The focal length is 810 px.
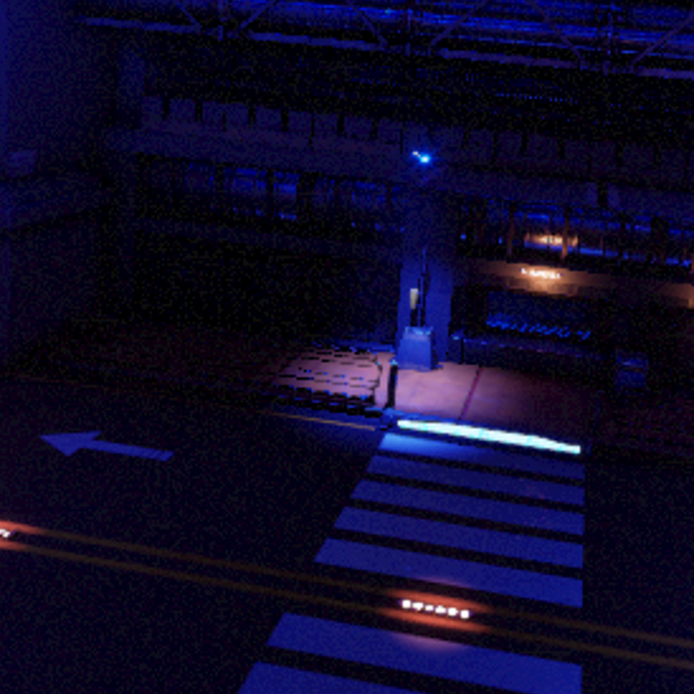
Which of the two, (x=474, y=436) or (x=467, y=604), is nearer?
(x=467, y=604)

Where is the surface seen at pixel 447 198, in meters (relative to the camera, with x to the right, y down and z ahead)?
(2.77, -4.09, 21.75)

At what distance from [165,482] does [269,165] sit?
947 centimetres

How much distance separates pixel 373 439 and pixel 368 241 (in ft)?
21.0

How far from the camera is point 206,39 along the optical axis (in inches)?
888

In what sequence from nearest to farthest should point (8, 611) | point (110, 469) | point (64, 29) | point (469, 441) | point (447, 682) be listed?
point (447, 682)
point (8, 611)
point (110, 469)
point (469, 441)
point (64, 29)

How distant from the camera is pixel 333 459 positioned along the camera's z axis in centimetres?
1838

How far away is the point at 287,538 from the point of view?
51.5 feet

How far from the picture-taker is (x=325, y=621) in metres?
13.7

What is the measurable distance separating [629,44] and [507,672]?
44.8ft

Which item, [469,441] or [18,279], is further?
[18,279]

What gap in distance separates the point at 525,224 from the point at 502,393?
459cm

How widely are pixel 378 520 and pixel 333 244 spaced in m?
9.27

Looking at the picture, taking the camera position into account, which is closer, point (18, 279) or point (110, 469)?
point (110, 469)

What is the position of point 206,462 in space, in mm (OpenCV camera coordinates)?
(-2712, 2164, 18194)

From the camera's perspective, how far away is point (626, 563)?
15.0 meters

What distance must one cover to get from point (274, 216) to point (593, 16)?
10.7m

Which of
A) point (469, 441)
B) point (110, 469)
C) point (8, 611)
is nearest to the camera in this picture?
point (8, 611)

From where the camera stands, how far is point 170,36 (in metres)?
22.5

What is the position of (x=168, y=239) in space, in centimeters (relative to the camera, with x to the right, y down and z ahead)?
(-513, -337, 2506)

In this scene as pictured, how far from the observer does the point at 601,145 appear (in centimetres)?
2018

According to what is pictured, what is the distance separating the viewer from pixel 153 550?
15.3 metres

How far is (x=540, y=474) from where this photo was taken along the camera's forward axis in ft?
58.7
